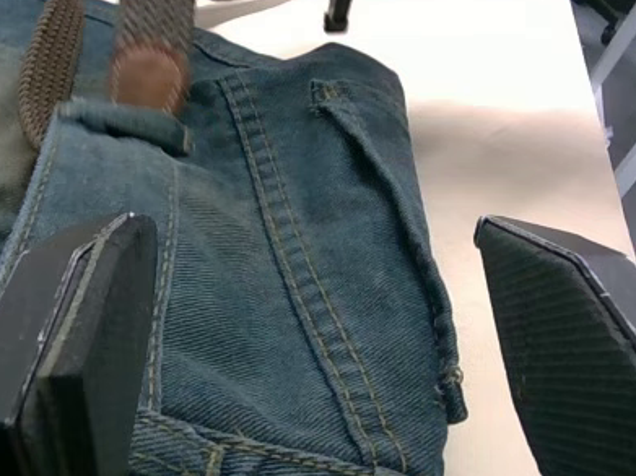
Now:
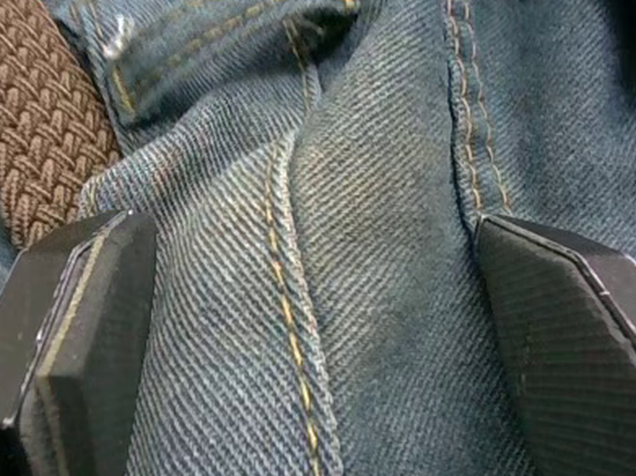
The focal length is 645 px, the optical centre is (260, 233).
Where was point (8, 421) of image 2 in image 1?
on the gripper
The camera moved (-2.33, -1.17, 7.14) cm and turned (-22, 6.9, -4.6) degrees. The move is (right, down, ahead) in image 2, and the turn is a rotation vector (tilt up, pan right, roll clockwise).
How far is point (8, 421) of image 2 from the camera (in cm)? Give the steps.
Match in image 1: it moves with the camera, so can't triangulate
Depth ~ 5.5 cm
